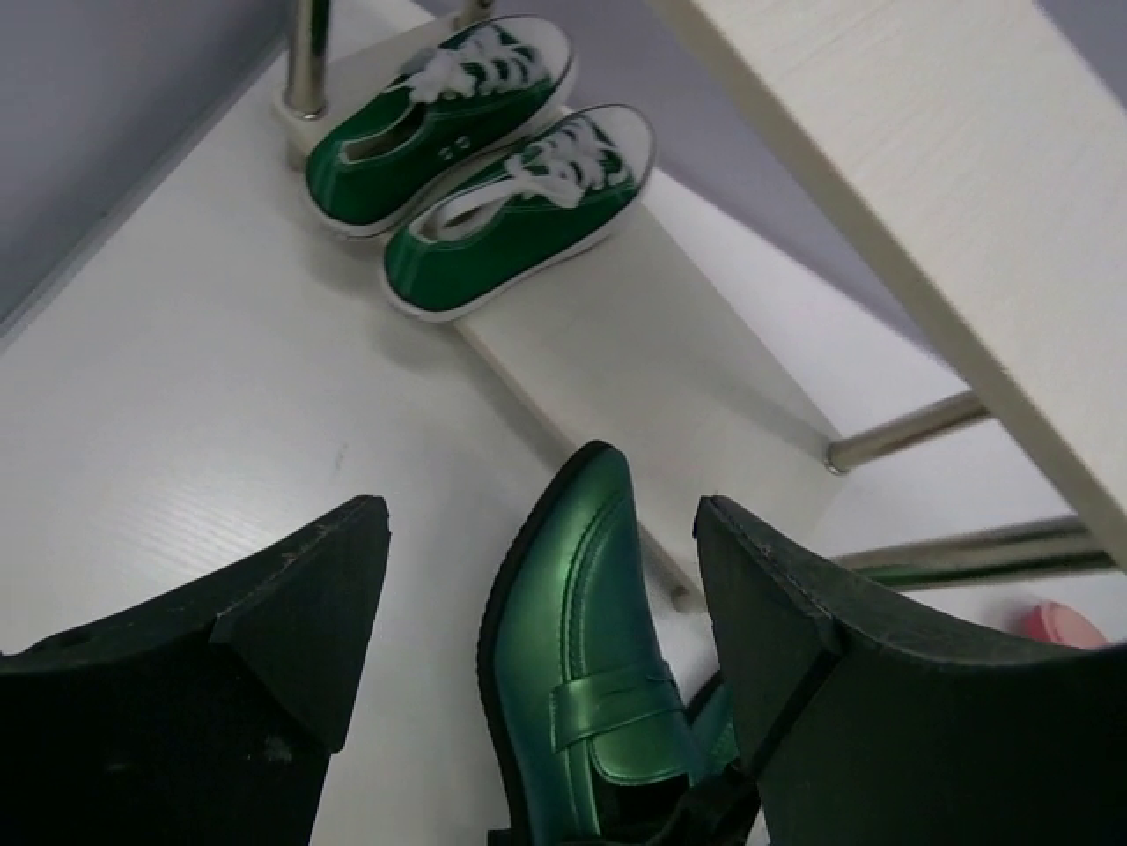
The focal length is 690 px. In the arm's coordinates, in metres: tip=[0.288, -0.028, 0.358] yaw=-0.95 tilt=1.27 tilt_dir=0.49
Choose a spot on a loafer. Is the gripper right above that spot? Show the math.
Loafer: pixel (596, 748)
Going straight down, the gripper lands at: (360, 630)
Offset right in the picture: about 0.105 m
Offset up in the picture: about -0.065 m
Picture right, in the arm's axes = (cos(yaw), sin(yaw)) = (cos(-0.95), sin(-0.95)) = (0.582, -0.813)
Picture up, in the arm's axes = (-sin(yaw), cos(yaw)) = (0.813, 0.582)
Move = offset right * picture right + offset up * picture up = 0.105 * (0.582, -0.813) + (-0.065) * (0.813, 0.582) = (0.008, -0.123) m
Goal = tip + move = (0.288, -0.028) + (0.008, -0.123) = (0.296, -0.151) m
Distance to move = sqrt(0.008^2 + (-0.123)^2) = 0.123 m
Lined up (within 0.02 m)? 0.123 >= 0.02, so no
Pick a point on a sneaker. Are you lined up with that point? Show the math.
Sneaker: pixel (479, 92)
Going straight down, the gripper lands at: (360, 630)
Offset right in the picture: about 0.029 m
Offset up in the picture: about 0.335 m
Picture right, in the arm's axes = (cos(yaw), sin(yaw)) = (cos(-0.95), sin(-0.95)) = (0.582, -0.813)
Picture up, in the arm's axes = (-sin(yaw), cos(yaw)) = (0.813, 0.582)
Move = offset right * picture right + offset up * picture up = 0.029 * (0.582, -0.813) + 0.335 * (0.813, 0.582) = (0.289, 0.171) m
Goal = tip + move = (0.288, -0.028) + (0.289, 0.171) = (0.577, 0.143) m
Distance to move = sqrt(0.289^2 + 0.171^2) = 0.336 m
Lined up (within 0.02 m)? 0.336 >= 0.02, so no
